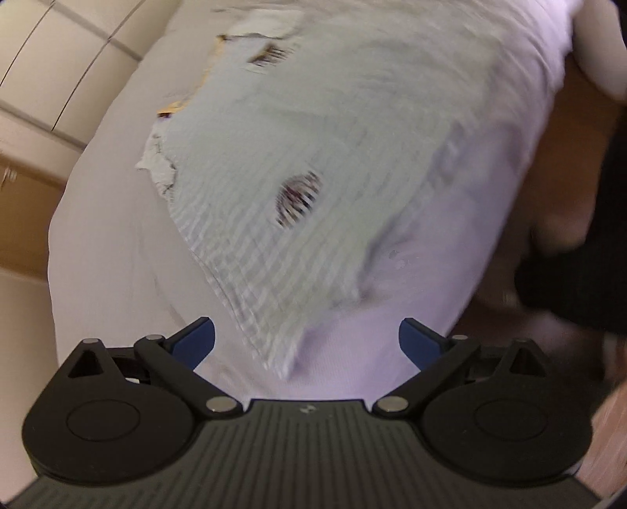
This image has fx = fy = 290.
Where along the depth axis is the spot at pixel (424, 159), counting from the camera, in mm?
It's roughly 260 mm from the lens.
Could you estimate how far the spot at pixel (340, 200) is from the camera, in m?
The depth is 0.29 m.
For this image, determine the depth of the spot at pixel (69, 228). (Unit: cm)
I'd say 79 cm.
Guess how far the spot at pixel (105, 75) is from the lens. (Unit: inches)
It's about 51 in away.
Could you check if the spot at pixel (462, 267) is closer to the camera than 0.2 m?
no
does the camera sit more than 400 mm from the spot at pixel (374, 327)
no
